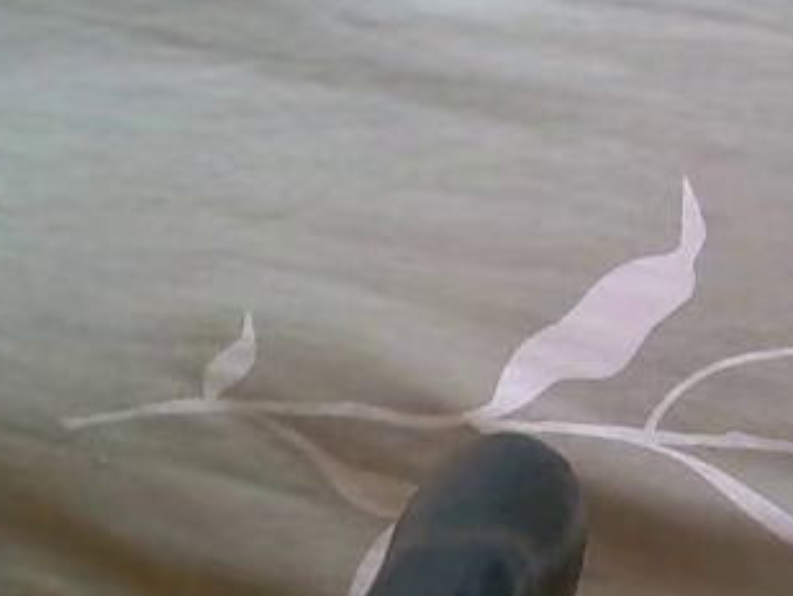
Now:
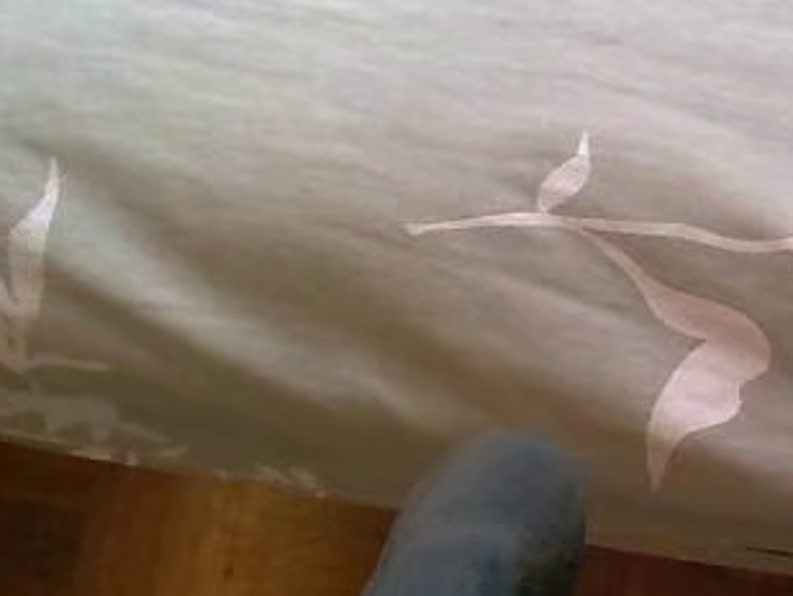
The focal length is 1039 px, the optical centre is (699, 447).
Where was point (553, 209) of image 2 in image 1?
[220, 394]
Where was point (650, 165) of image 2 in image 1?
[321, 342]
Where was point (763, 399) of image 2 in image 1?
hidden
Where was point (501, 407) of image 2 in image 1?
out of view
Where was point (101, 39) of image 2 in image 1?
out of view
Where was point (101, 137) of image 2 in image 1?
out of view
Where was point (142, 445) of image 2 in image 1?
out of view
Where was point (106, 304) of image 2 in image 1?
out of view
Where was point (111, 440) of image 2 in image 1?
out of view
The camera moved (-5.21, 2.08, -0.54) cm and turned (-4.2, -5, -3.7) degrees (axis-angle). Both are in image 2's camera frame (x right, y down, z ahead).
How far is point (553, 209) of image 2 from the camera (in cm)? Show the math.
In image 1: (220, 394)
Lens distortion: small
Without the rotation = (220, 394) rotated by (4.2, 5, 3.7) degrees = (330, 293)
Parallax in x = 330 - 553 = -223 px
Pixels from centre = 330 - 699 = -369 px
Depth = (focal length × move right - pixels from centre × move ahead) / parallax = (1039 × (-5.21) - (-369) × (-0.54)) / (-223) = (-5413.19 - 199.26) / (-223) = -5612.45 / (-223) = 25.2 cm
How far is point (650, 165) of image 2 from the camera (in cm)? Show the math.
In image 1: (321, 342)
Lens distortion: small
Without the rotation = (321, 342) rotated by (4.2, 5, 3.7) degrees = (427, 247)
Parallax in x = 427 - 650 = -223 px
Pixels from centre = 427 - 699 = -272 px
Depth = (focal length × move right - pixels from centre × move ahead) / parallax = (1039 × (-5.21) - (-272) × (-0.54)) / (-223) = (-5413.19 - 146.88) / (-223) = -5560.07 / (-223) = 24.9 cm
